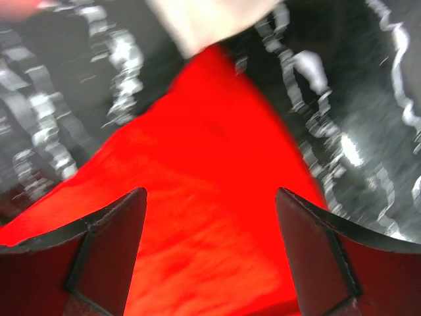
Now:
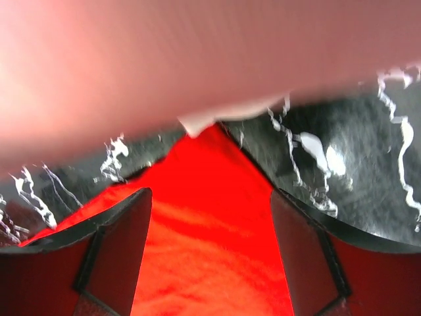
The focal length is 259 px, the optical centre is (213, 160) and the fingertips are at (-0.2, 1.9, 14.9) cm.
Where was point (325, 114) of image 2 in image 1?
[322, 26]
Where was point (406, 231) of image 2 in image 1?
[406, 153]
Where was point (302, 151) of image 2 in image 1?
[296, 73]
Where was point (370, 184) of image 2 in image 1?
[366, 102]
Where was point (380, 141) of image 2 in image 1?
[373, 53]
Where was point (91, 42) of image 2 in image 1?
out of view
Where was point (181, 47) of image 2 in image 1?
out of view
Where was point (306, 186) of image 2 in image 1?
[301, 112]
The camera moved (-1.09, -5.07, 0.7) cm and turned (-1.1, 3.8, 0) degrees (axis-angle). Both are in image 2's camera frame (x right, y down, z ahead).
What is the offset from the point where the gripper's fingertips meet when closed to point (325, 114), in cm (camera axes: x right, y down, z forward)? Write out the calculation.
In image 1: (322, 26)
Lens distortion: small
With the camera's turn undone = (322, 26) rotated by (1.1, -3.8, 0) degrees = (303, 23)
Parallax in y = 23 − 114 = -91 px
Pixels from centre = 23 − 160 = -137 px
Depth = (focal length × move down − pixels from centre × move ahead) / parallax = (259 × (-5.07) − (-137) × 0.7) / (-91) = (-1313.13 − (-95.9)) / (-91) = -1217.23 / (-91) = 13.4 cm
Right of the camera = (x − centre x) × depth / focal length = (325 − 213) × 13.4 / 259 = 5.8 cm
Down from the camera = (y − centre y) × depth / focal length = (114 − 160) × 13.4 / 259 = -2.4 cm
From the fingertips = (right, down, depth) − fingertips = (5.8, -2.4, 13.4) − (-0.2, 1.9, 14.9) = (6.0, -4.3, -1.5) cm
Between the fingers? no
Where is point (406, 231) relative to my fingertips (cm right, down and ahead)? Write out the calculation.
In image 1: (406, 153)
Lens distortion: small
With the camera's turn undone = (406, 153) rotated by (1.1, -3.8, 0) degrees = (381, 148)
Parallax in y = 148 − 231 = -83 px
Pixels from centre = 148 − 160 = -12 px
Depth = (focal length × move down − pixels from centre × move ahead) / parallax = (259 × (-5.07) − (-12) × 0.7) / (-83) = (-1313.13 − (-8.4)) / (-83) = -1304.73 / (-83) = 15.7 cm
Right of the camera ≈ 11.9 cm
Down from the camera ≈ 4.3 cm
From the fingertips = (right, down, depth) − fingertips = (11.9, 4.3, 15.7) − (-0.2, 1.9, 14.9) = (12.1, 2.4, 0.8) cm
Between the fingers? no
